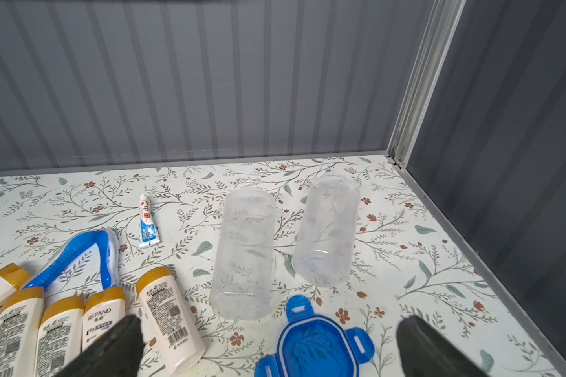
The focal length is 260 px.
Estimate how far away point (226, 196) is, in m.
0.493
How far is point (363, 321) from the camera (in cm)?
32.8
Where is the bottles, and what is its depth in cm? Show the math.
Position in the image: (169, 319)
Opposite edges: (148, 271), (190, 366)
Apparent size = √((190 - 148)² + (366 - 271)²) = 104 px
Actual size ≈ 12.1 cm
Depth = focal length × actual size / apparent size = 260 × 12.1 / 104 = 30.2 cm
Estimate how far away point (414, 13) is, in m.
0.476
